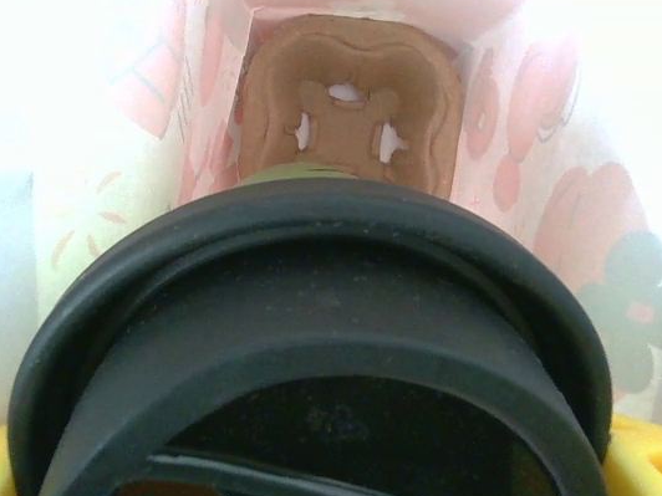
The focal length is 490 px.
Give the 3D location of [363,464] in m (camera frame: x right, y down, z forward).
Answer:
(0.004, 0.026, 0.059)

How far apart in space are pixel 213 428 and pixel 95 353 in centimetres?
2.1

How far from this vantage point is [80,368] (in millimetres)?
64

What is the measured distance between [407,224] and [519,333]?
0.078ft

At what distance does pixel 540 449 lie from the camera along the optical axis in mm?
55

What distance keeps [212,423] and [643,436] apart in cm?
6.3

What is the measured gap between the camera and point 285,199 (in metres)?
0.06

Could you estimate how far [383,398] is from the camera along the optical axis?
5.8cm

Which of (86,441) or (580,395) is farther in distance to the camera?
(580,395)

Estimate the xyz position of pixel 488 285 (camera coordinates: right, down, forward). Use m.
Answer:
(0.021, 0.005, 0.065)

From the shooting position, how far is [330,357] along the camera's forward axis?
49mm

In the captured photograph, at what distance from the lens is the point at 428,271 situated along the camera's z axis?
63 mm

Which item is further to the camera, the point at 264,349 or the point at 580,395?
the point at 580,395

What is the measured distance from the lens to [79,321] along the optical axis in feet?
0.19

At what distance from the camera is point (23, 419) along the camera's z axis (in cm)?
6.1

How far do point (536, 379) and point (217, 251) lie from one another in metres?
0.04

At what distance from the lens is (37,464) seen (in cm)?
6.7

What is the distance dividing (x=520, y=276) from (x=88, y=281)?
54mm

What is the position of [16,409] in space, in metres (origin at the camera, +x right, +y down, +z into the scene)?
(-0.041, 0.021, 0.061)
